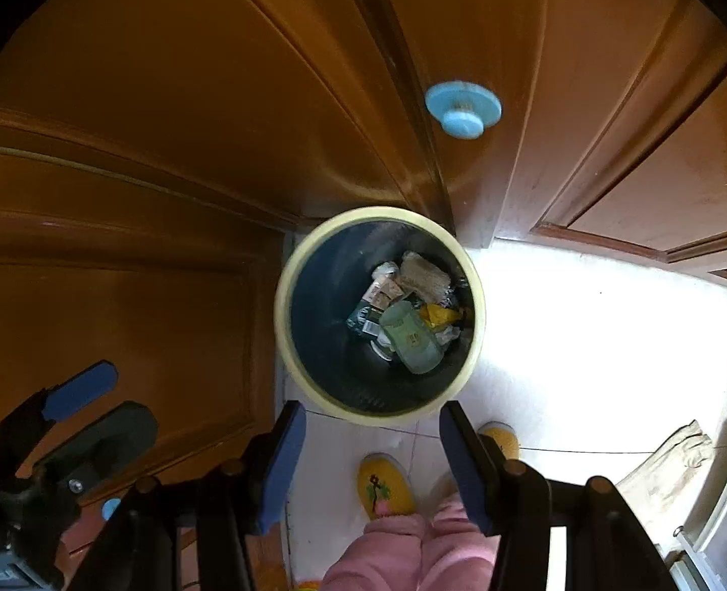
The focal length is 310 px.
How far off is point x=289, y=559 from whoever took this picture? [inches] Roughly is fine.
Approx. 24 in.
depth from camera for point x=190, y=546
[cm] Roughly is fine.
Approx. 30 cm.
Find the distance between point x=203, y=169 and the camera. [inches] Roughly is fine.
Approx. 10 in.
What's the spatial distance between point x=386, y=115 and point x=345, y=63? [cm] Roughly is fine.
Approx. 5 cm.
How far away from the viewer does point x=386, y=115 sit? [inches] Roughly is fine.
Approx. 6 in.
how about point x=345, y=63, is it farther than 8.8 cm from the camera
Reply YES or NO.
YES.
